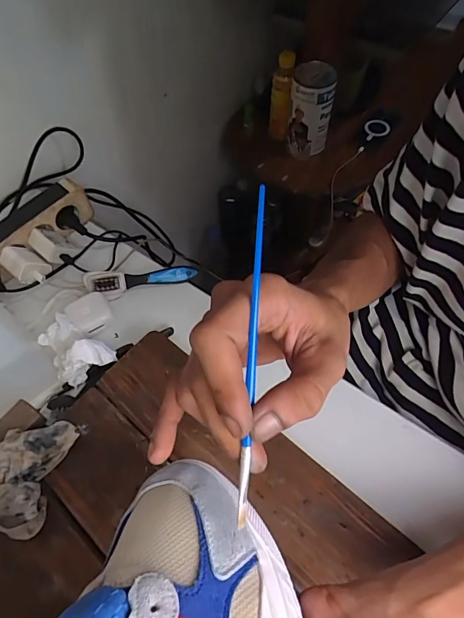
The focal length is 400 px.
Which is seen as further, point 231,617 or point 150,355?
point 150,355

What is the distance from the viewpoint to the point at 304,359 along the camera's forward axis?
0.21m

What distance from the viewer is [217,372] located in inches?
7.06

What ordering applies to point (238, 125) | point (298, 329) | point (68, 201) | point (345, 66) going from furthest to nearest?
1. point (238, 125)
2. point (345, 66)
3. point (68, 201)
4. point (298, 329)

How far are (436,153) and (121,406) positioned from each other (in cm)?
36.8

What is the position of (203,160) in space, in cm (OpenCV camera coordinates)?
(-7.4, -38.3, 104.0)

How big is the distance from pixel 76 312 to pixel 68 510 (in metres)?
0.22

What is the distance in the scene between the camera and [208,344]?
178 millimetres

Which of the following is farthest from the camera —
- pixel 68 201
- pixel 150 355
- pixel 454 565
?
pixel 68 201

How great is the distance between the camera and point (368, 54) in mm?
876

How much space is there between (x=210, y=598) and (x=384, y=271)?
0.32 meters

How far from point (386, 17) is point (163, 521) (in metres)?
1.03

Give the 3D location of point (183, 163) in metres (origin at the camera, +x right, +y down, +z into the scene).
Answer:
(-0.121, -0.367, 1.015)

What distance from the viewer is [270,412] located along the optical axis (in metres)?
0.19

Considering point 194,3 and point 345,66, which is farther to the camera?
point 345,66

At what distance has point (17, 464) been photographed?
1.161 feet

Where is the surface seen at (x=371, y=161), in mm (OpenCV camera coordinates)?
(308, -326, 887)

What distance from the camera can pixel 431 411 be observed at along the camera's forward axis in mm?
451

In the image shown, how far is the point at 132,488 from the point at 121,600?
214mm

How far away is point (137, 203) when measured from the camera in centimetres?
101.1

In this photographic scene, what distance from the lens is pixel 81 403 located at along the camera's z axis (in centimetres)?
41.8

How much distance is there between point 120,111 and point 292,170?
385 mm

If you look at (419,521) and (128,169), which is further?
(128,169)
